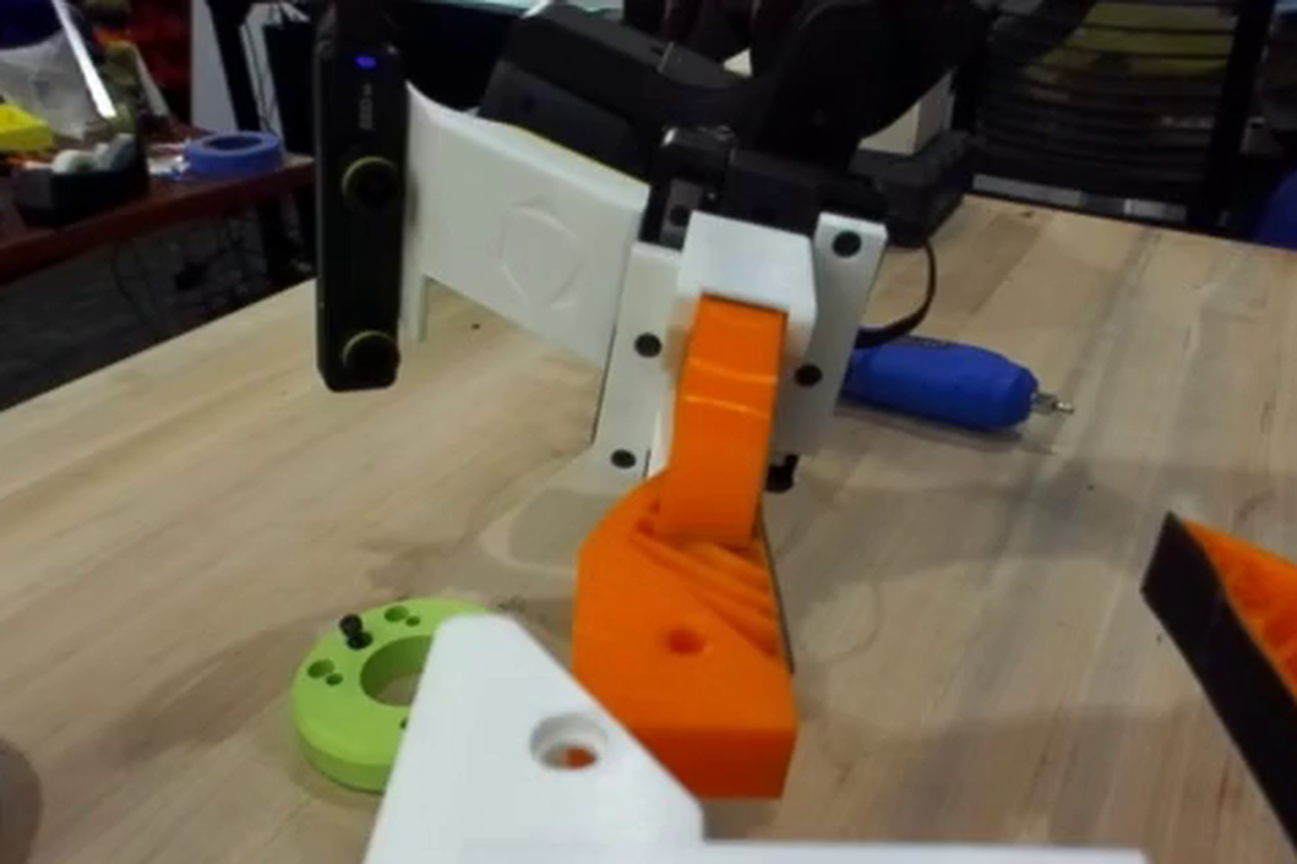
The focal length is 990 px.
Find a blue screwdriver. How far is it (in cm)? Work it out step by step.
Position in the image: (935, 382)
Edge pixels: (950, 424), (969, 348)
Size in the image = √((969 - 950)² + (424 - 348)²) = 78 px
Physical size ≈ 4.4 cm
Distance from the camera = focal length × physical size / size in the image = 990 × 4.4 / 78 = 55.8 cm
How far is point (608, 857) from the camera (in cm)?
9.0
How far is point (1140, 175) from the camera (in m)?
1.369
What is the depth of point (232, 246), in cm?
216.1
